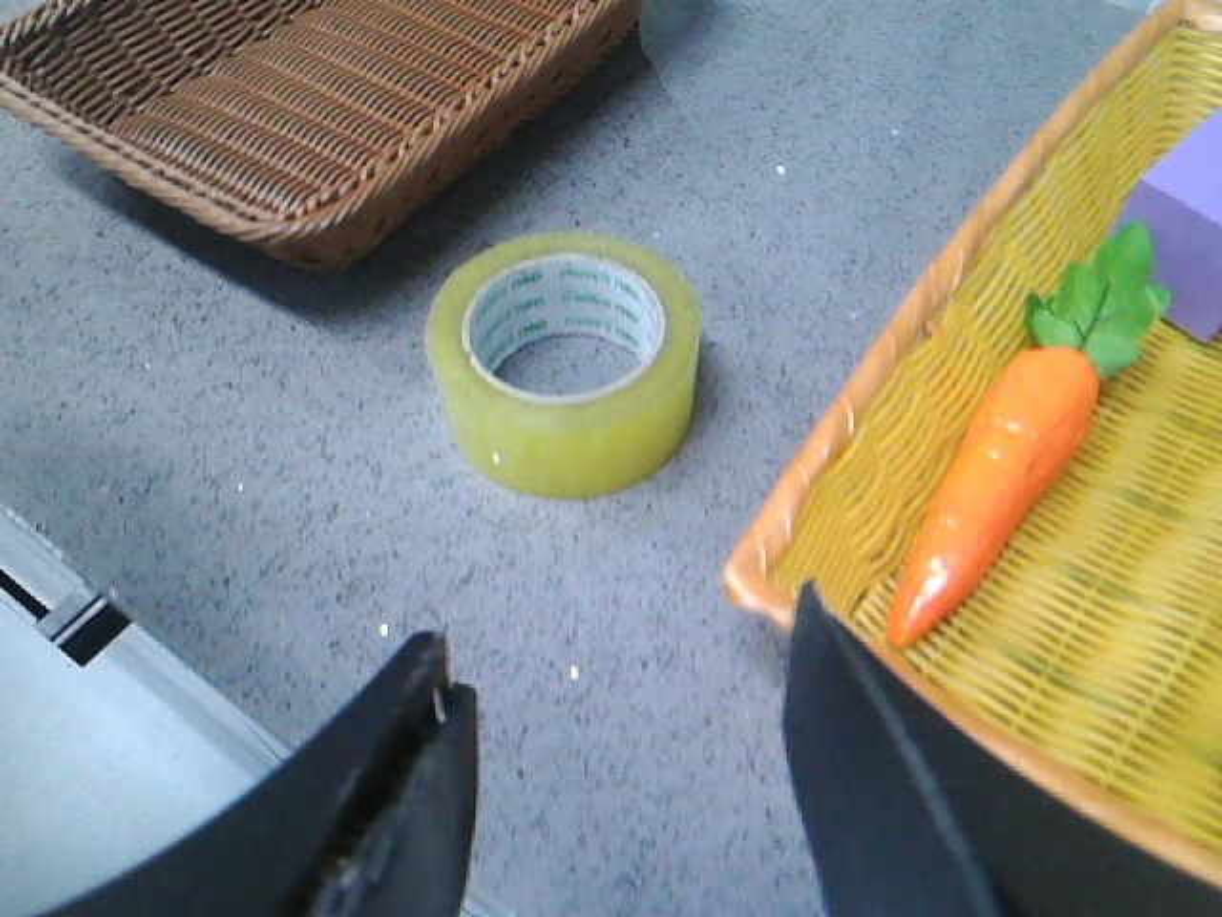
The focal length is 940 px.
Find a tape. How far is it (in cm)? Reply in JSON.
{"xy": [548, 285], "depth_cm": 41.3}
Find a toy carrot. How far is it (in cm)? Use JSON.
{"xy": [1024, 434], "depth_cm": 34.8}
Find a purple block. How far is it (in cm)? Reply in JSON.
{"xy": [1177, 199], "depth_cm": 37.5}
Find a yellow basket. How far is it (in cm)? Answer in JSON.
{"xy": [1079, 667], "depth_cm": 33.0}
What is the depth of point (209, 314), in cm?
45.0
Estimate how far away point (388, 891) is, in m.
0.075
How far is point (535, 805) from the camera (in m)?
0.313
